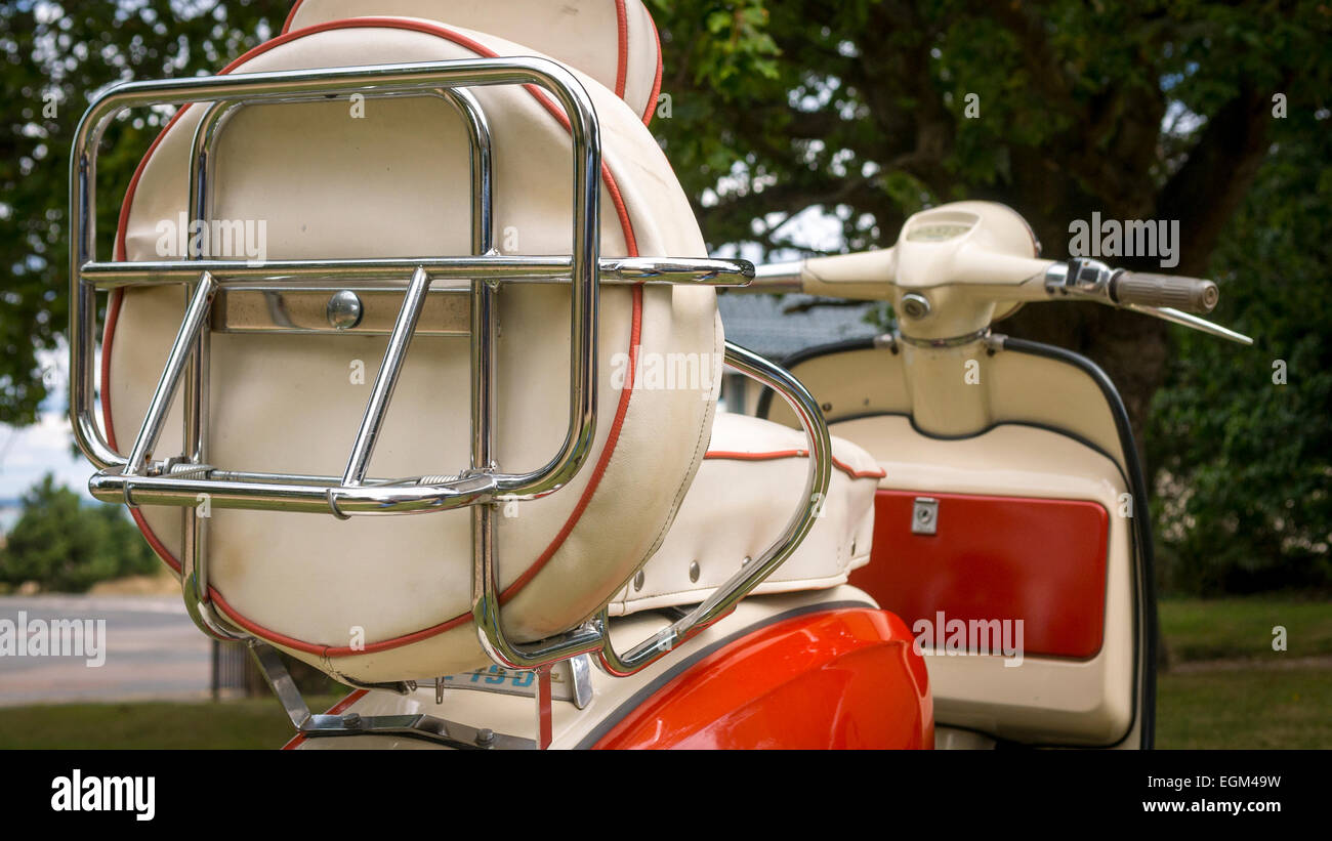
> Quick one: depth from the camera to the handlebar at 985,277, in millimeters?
approx. 1962 mm
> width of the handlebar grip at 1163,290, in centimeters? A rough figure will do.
approx. 3 cm
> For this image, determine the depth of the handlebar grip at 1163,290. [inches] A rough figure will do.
approx. 70 in
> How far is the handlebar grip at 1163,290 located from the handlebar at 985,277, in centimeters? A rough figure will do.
approx. 24 cm
